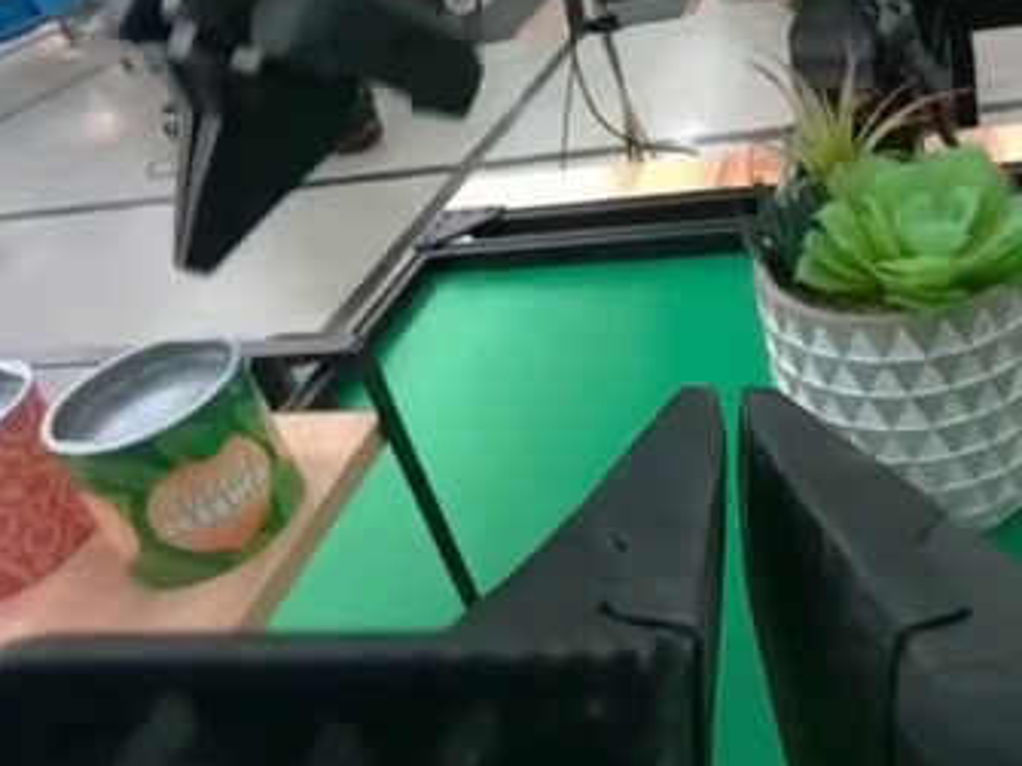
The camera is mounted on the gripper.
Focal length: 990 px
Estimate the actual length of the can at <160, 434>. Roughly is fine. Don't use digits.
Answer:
eight centimetres
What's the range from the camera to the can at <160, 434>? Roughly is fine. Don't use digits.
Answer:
twenty-nine centimetres
